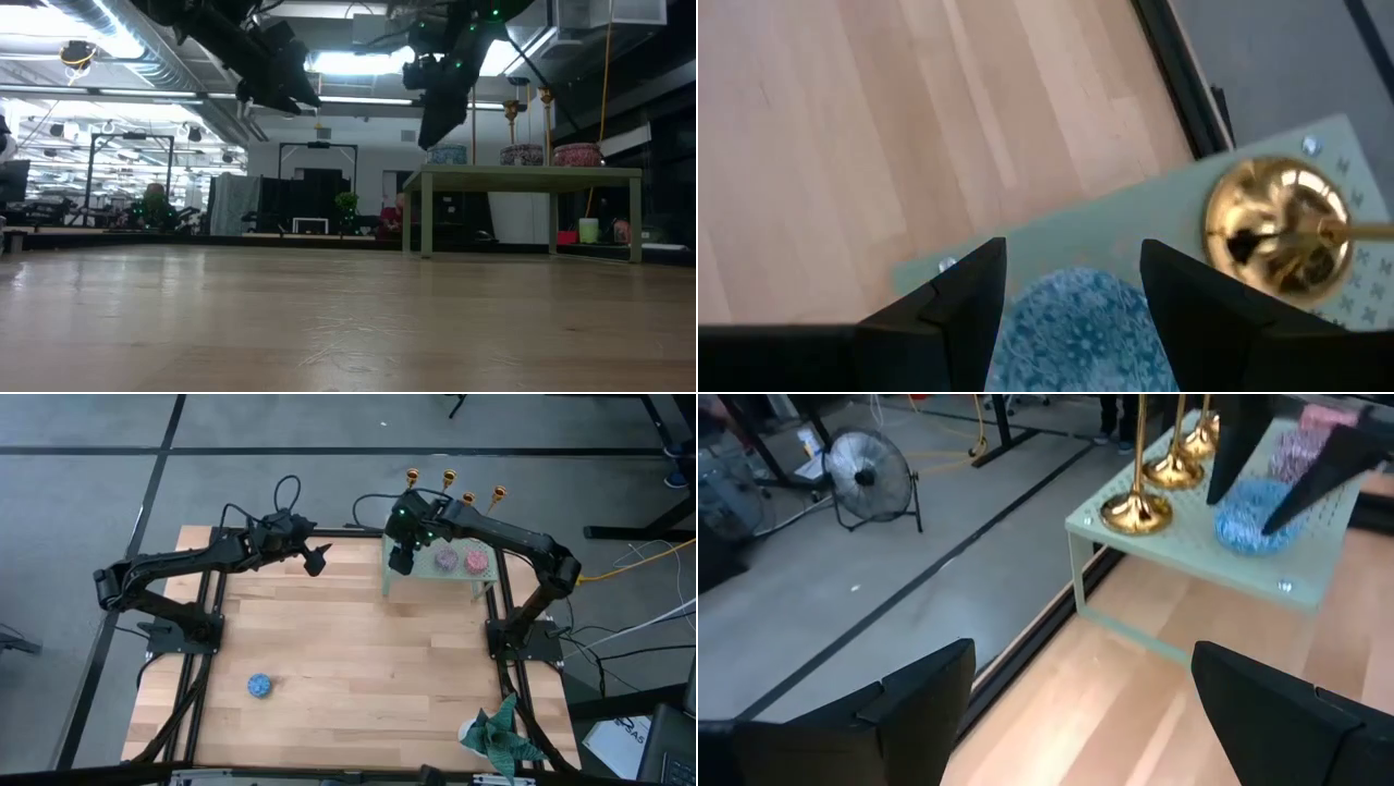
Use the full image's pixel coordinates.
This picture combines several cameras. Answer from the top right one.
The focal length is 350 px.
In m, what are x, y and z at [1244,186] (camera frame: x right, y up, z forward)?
(0.086, 0.003, 0.150)

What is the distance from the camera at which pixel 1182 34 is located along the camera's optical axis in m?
0.293

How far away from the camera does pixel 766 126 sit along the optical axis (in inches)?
10.90

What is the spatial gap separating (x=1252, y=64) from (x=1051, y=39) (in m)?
1.219

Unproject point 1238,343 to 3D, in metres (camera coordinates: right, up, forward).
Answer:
(0.034, -0.026, 0.062)

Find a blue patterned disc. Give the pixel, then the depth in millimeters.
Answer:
(1073,321), 105 millimeters

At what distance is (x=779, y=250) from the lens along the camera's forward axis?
0.877 ft

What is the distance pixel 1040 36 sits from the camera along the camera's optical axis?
11.87 inches

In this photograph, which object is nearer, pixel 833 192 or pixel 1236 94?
pixel 833 192

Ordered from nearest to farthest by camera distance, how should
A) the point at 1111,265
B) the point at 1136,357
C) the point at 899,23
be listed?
the point at 1136,357
the point at 1111,265
the point at 899,23

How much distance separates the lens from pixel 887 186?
0.278m

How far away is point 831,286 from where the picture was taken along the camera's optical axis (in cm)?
26.7

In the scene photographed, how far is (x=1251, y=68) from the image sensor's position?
4.020 feet

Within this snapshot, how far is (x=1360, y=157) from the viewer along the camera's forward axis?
16.3 centimetres

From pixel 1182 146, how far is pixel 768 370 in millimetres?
307

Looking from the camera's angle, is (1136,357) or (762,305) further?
(762,305)

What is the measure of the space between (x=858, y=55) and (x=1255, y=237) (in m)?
0.309

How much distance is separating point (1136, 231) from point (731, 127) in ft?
1.043
